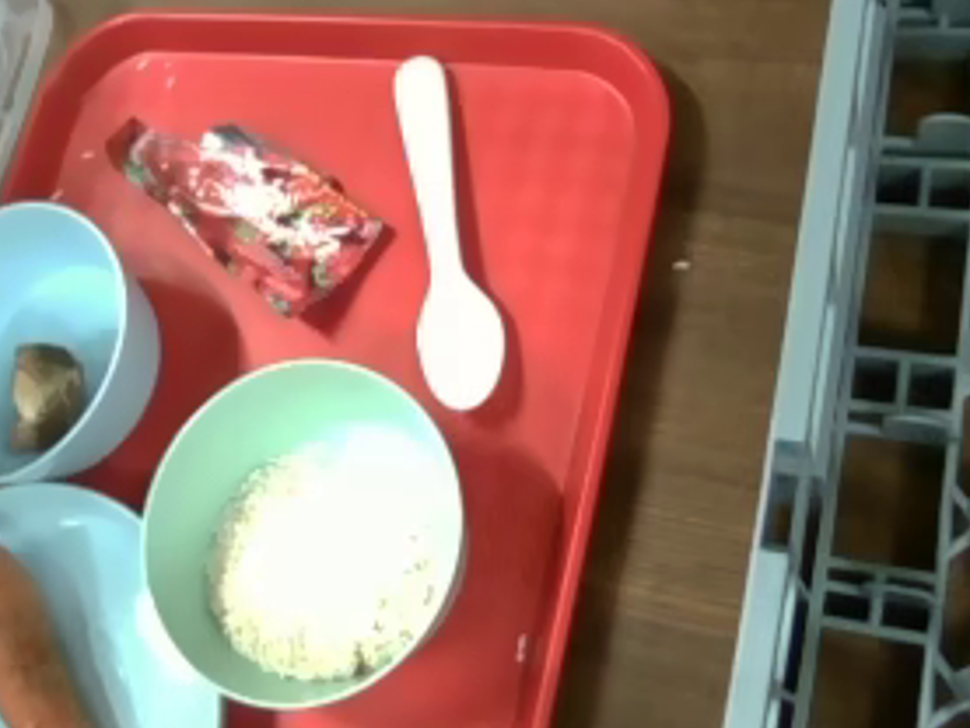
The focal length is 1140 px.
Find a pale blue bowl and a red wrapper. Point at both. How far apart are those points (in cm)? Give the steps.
Pale blue bowl: at (19, 285), depth ≈ 48.0 cm
Red wrapper: at (267, 215), depth ≈ 47.3 cm
Difference across the image ≈ 11.0 cm
Depth difference = 48.0 − 47.3 = 0.7 cm
Total distance = √(difference across the image² + depth difference²) = √(11.0² + 0.7²) = 11.0 cm
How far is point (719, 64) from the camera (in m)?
0.45
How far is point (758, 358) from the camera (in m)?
0.40
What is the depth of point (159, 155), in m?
0.50
